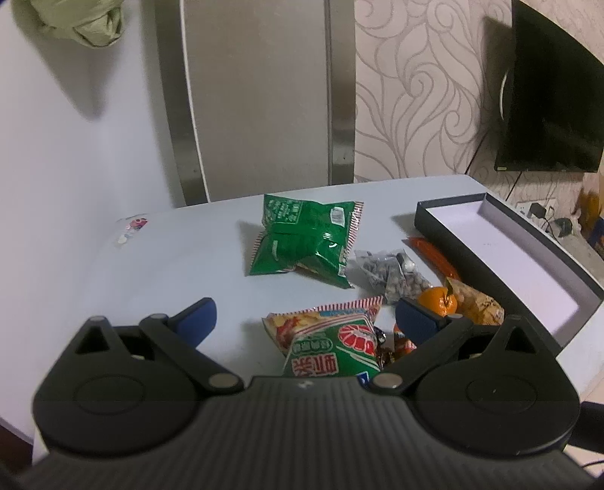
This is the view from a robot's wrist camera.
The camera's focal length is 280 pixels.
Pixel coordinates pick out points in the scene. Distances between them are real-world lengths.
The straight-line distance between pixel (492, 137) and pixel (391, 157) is 0.367 m.
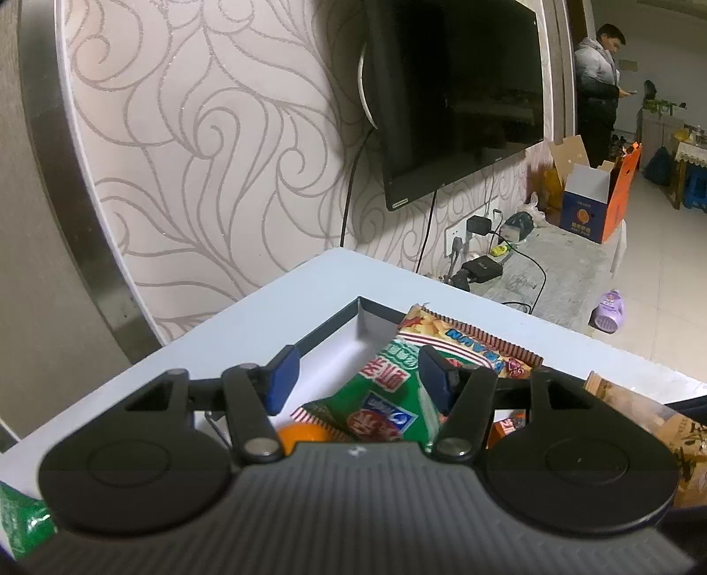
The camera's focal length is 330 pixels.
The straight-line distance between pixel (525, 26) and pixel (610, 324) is 1.332 m.
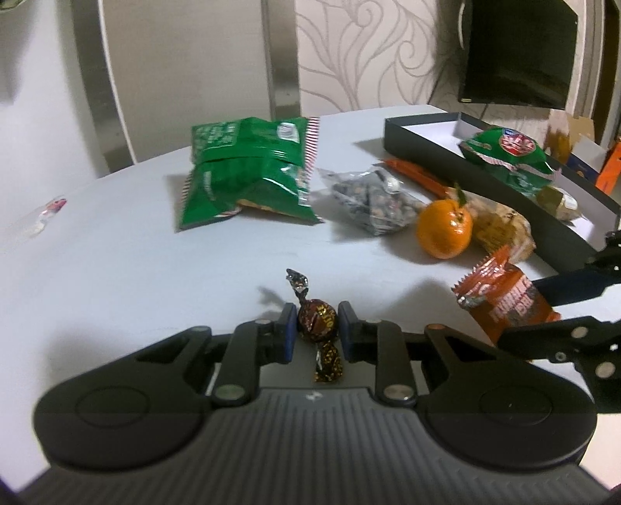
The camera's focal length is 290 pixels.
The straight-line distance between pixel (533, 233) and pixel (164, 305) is 0.309 m.
